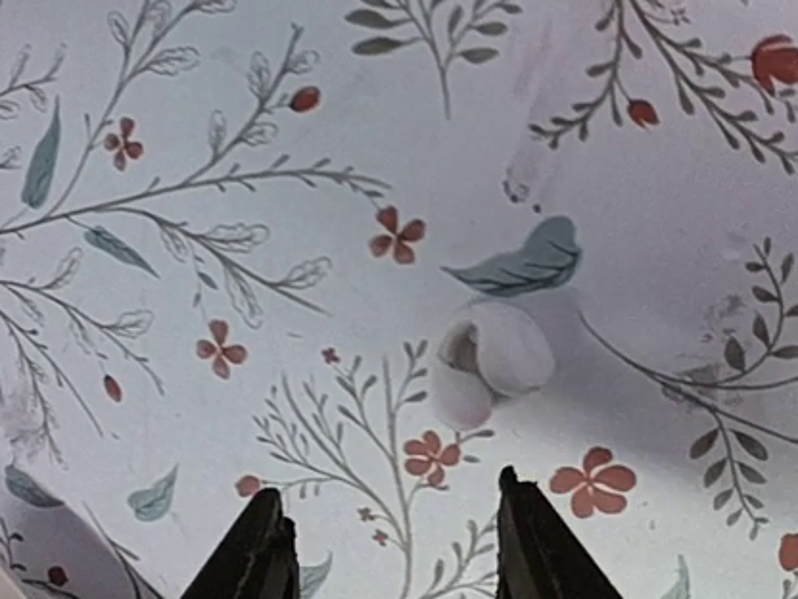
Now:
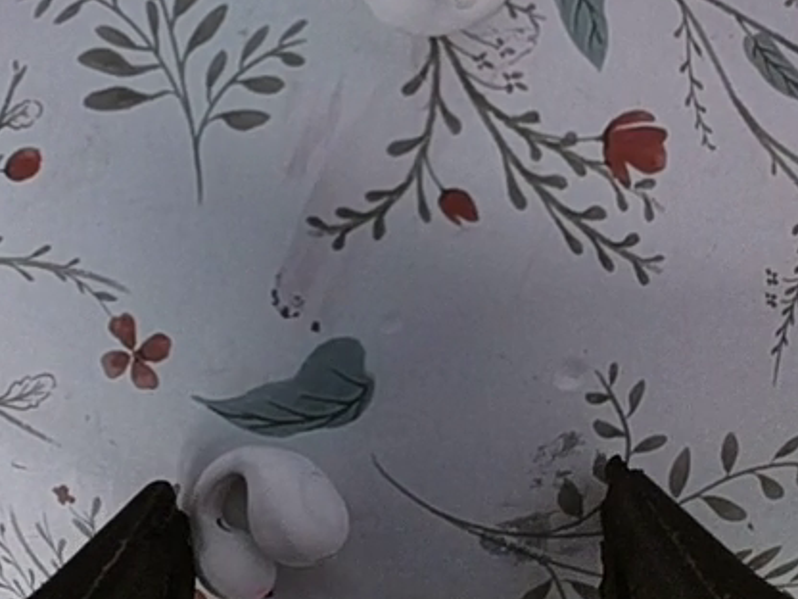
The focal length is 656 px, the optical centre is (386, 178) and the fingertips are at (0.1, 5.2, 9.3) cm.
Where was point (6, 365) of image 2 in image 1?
[290, 254]
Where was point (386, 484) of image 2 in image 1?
[589, 335]
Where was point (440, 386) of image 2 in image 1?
[631, 254]
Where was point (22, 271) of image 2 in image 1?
[305, 180]
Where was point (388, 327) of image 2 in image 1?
[592, 207]
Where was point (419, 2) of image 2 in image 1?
out of view
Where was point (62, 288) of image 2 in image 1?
[338, 190]
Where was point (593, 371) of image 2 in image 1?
[751, 244]
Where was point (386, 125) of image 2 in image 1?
[585, 54]
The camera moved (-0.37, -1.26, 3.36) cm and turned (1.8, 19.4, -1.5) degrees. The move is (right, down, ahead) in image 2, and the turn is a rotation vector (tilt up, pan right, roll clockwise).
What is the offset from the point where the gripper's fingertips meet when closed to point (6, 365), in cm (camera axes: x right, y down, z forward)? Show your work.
Match in image 1: (290, 254)
Lens distortion: too large to triangulate
Depth ≈ 10.0 cm
Right of the camera ≈ -6.7 cm
Down from the camera ≈ 3.3 cm
Offset = (right, down, depth) - fingertips = (-6.7, 3.3, 10.0) - (0.1, 5.2, 9.3) = (-6.8, -1.9, 0.7) cm
If I closed now, would that point be between the fingertips? no
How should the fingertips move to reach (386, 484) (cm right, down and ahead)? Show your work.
Match in image 1: (589, 335)
Lens distortion: too large to triangulate
Depth ≈ 9.7 cm
Right of the camera ≈ 0.0 cm
Down from the camera ≈ 4.9 cm
Offset = (right, down, depth) - fingertips = (0.0, 4.9, 9.7) - (0.1, 5.2, 9.3) = (-0.1, -0.3, 0.4) cm
If I closed now, would that point be between the fingertips? yes
